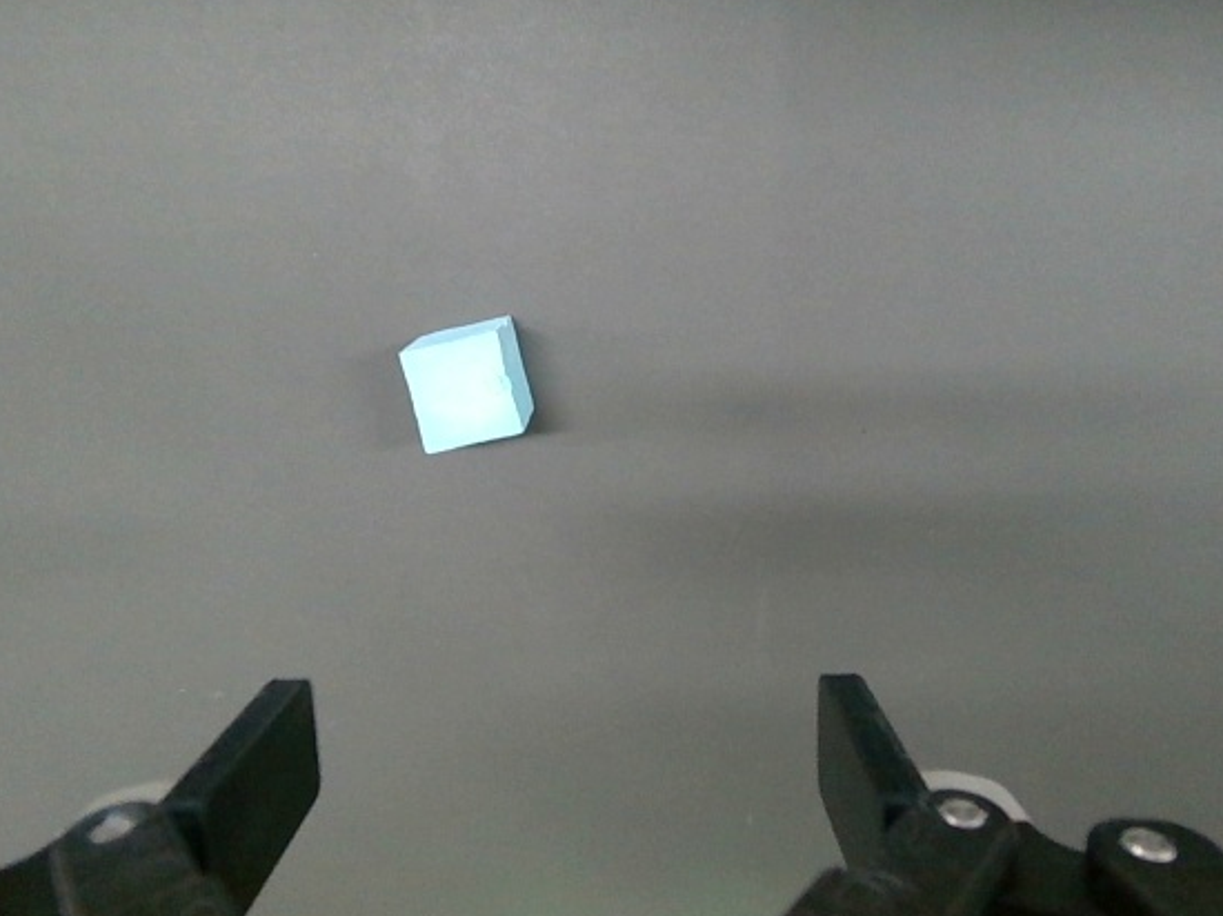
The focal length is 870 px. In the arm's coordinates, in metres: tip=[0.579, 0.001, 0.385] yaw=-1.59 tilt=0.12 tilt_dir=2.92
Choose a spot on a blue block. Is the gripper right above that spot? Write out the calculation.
Blue block: at (468, 381)
Going straight down, the gripper lands at: (623, 378)
Gap right in the image ≈ -0.087 m
Gap up in the image ≈ 0.009 m
Image right, in the arm's axes = (cos(yaw), sin(yaw)) = (cos(-1.59), sin(-1.59)) = (-0.019, -1.000)
Image up, in the arm's axes = (-sin(yaw), cos(yaw)) = (1.000, -0.019)
Move = gap right · image right + gap up · image up = -0.087 · (-0.019, -1.000) + 0.009 · (1.000, -0.019) = (0.011, 0.087) m
Goal = tip + move = (0.579, 0.001) + (0.011, 0.087) = (0.590, 0.088) m
Length of the move = √(0.011² + 0.087²) = 0.088 m
Lined up (within 0.02 m)? 0.088 ≥ 0.02, so no
